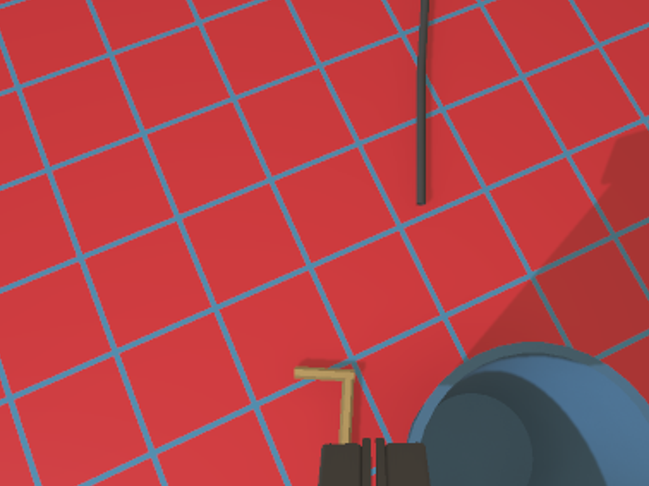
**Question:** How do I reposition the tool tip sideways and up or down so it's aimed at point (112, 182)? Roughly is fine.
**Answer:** Left: 11 centimeters / up: 2 centimeters

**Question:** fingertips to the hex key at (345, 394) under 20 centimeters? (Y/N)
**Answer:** Y

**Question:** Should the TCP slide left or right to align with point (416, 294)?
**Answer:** Right

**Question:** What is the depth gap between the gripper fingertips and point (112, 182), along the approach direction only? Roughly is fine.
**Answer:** 13 centimeters

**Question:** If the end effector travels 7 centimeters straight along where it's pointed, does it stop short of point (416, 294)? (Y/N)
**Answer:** Y

